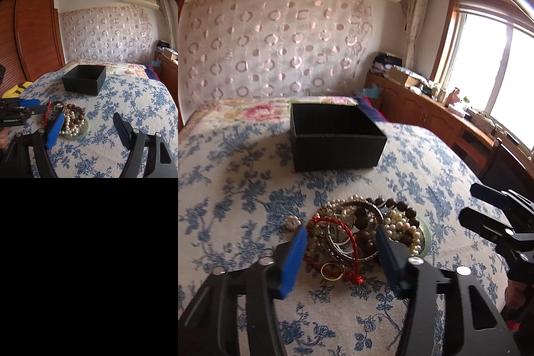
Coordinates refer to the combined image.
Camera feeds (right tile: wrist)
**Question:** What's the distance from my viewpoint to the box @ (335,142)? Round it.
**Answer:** 21cm

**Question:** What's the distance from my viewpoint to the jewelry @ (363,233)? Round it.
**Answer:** 16cm

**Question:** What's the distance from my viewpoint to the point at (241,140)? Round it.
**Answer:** 24cm

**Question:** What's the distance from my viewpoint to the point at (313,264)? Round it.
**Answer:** 14cm

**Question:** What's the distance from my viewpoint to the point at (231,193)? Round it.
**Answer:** 17cm

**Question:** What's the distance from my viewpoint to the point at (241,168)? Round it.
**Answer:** 20cm

